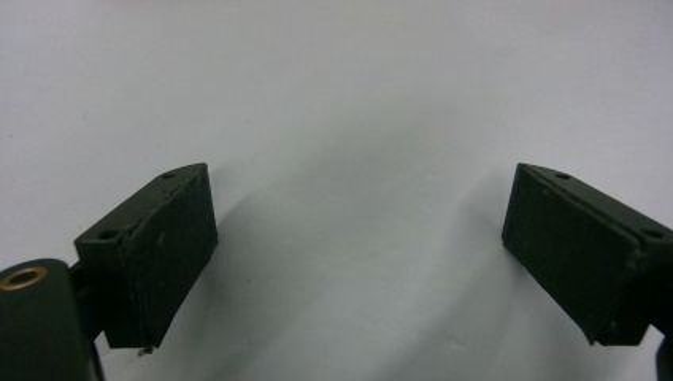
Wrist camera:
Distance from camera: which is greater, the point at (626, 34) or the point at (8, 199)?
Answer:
the point at (626, 34)
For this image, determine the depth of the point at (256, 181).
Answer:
10.8 centimeters
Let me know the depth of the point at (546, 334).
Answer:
9.2 centimeters
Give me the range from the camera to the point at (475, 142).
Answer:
11.5 centimeters
